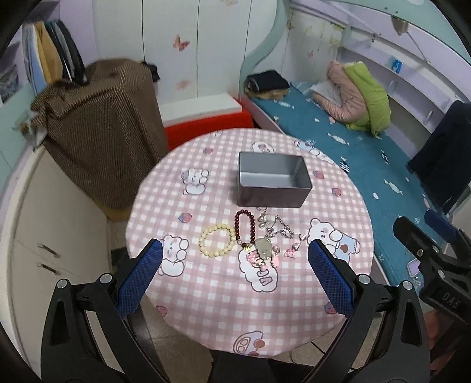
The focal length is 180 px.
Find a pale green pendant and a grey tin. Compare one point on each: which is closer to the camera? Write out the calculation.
Pale green pendant: at (263, 247), depth ≈ 31.7 cm
Grey tin: at (274, 180), depth ≈ 42.4 cm
Comparison: 31.7 < 42.4
Closer to the camera: pale green pendant
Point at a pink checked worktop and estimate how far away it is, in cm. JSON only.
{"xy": [206, 295], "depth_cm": 26.4}
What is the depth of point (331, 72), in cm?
113.5
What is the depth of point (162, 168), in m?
0.43
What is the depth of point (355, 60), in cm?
121.9
